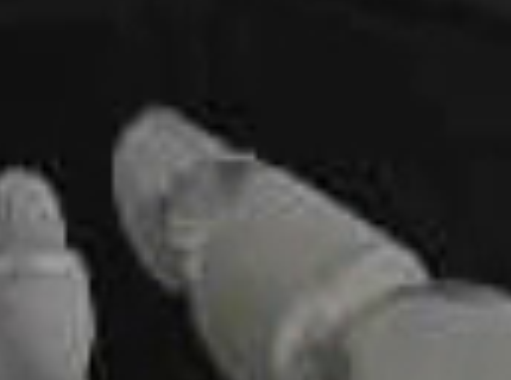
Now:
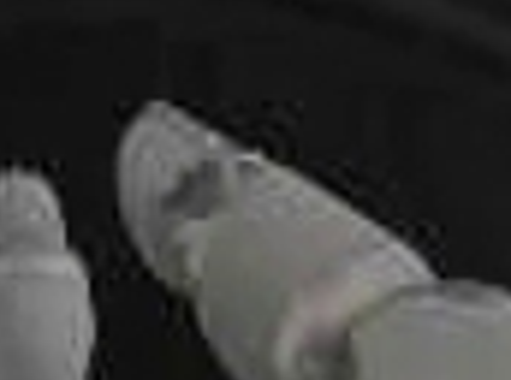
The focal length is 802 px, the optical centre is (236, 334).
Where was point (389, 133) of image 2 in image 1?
[400, 104]
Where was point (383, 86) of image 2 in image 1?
[392, 57]
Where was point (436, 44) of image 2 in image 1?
[442, 12]
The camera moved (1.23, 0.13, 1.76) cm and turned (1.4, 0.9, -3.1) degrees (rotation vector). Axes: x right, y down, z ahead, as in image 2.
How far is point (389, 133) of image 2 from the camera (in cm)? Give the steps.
Match in image 1: (400, 104)
Lens distortion: too large to triangulate
Depth ~ 90.9 cm
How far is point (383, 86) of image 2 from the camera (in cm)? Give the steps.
Match in image 1: (392, 57)
Lens distortion: too large to triangulate
Depth ~ 94.0 cm
